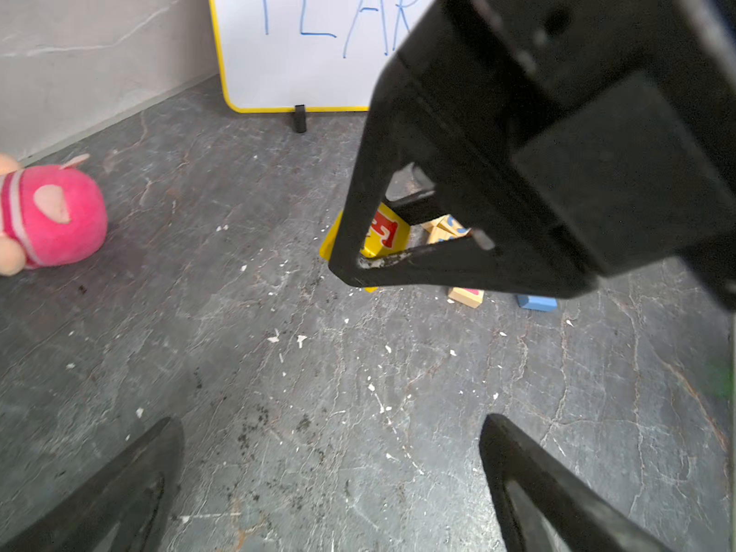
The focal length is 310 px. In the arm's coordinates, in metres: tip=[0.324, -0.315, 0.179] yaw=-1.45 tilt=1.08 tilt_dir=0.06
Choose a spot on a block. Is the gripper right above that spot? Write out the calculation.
Block: pixel (467, 300)
Spot straight below the gripper: (312, 469)
Gap right in the image ≈ 0.151 m
Gap up in the image ≈ 0.135 m
Image right, in the arm's axes = (cos(yaw), sin(yaw)) = (cos(-1.45), sin(-1.45)) = (0.121, -0.993)
Image up, in the arm's axes = (-sin(yaw), cos(yaw)) = (0.993, 0.121)
Move = gap right × image right + gap up × image up = 0.151 × (0.121, -0.993) + 0.135 × (0.993, 0.121) = (0.152, -0.134) m
Goal = tip + move = (0.324, -0.315) + (0.152, -0.134) = (0.476, -0.449) m
Distance to move = √(0.152² + (-0.134)²) = 0.203 m
Lined up (within 0.02 m)? 0.203 ≥ 0.02, so no
